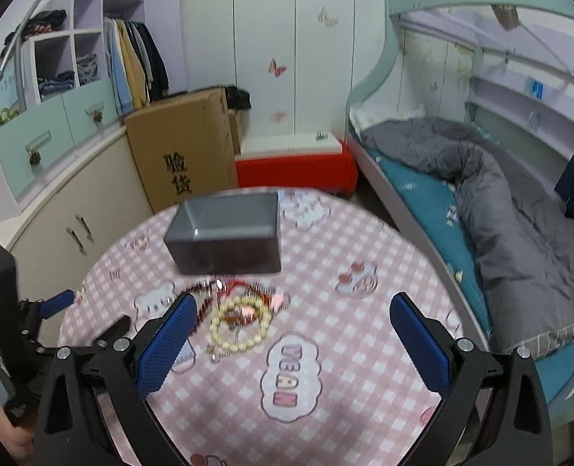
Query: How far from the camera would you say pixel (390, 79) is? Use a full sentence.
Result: Looking through the camera, pixel (390, 79) is about 53.7 inches away.
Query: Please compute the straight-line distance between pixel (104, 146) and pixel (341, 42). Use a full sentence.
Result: As the crow flies, pixel (104, 146) to pixel (341, 42) is 59.8 inches.
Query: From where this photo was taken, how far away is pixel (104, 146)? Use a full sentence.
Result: In this image, the depth of pixel (104, 146) is roughly 29.1 inches.
